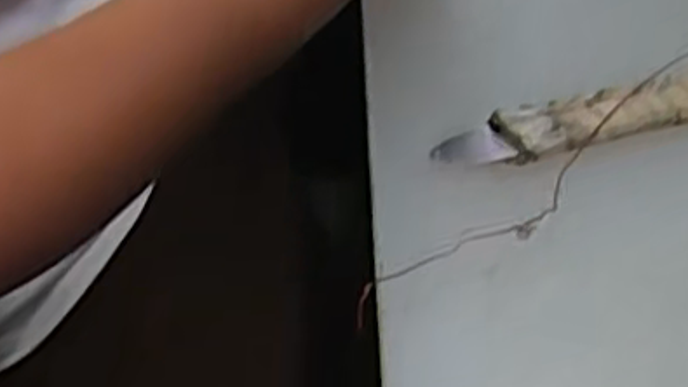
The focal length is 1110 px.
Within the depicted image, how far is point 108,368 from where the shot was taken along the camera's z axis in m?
0.560

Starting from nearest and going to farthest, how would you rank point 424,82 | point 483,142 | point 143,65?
point 143,65
point 483,142
point 424,82

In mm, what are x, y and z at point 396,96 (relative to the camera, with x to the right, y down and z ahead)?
(25, -45, 523)

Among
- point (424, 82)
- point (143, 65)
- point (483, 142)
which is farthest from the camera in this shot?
point (424, 82)

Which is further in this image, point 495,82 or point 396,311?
point 495,82

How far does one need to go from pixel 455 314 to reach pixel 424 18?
0.515ft

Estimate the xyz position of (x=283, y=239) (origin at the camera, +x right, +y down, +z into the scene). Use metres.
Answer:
(-0.029, 0.022, 0.531)

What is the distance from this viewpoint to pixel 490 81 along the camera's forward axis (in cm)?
54.7

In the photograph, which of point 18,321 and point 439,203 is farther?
point 18,321

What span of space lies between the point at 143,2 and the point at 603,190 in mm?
189

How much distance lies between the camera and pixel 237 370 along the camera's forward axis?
55.4cm

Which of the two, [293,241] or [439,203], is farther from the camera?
[293,241]

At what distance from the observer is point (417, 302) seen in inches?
16.14

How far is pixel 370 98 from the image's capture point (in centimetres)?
52.2

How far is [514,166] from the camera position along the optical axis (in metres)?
0.446

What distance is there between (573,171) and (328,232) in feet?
0.425

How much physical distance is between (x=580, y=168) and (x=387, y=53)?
11.0 cm

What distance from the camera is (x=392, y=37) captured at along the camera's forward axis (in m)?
0.497

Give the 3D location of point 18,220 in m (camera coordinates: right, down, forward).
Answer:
(-0.120, 0.010, 0.407)

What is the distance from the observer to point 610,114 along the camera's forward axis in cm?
46.1

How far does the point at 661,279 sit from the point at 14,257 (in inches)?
9.36

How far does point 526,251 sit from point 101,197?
0.526 feet

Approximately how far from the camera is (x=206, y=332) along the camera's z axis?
1.788 feet
